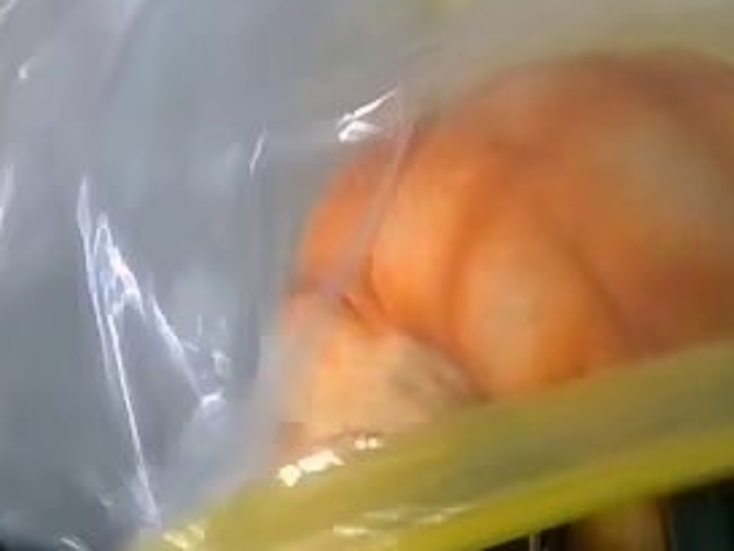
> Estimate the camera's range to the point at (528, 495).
about 7 cm
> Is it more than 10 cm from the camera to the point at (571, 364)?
no
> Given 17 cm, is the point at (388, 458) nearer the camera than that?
yes
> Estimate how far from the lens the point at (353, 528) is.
about 7 cm
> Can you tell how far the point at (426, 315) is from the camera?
about 8 cm
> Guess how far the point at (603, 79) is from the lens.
about 9 cm
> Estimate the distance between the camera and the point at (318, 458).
about 8 cm
